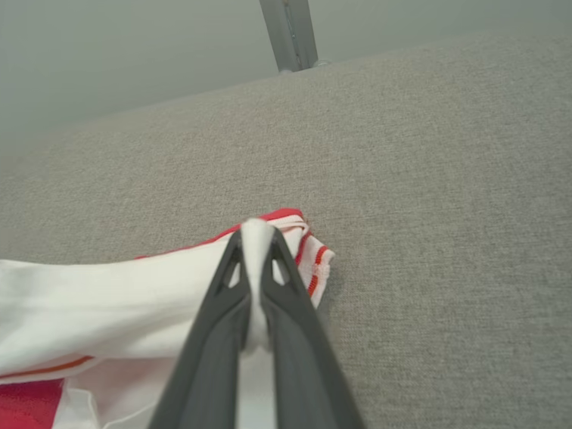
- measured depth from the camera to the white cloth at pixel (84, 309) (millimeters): 123
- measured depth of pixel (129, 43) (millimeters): 644
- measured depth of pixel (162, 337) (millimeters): 124
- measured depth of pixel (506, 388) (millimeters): 149
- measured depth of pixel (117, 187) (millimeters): 293
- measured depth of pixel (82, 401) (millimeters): 156
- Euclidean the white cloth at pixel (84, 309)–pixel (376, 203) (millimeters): 160
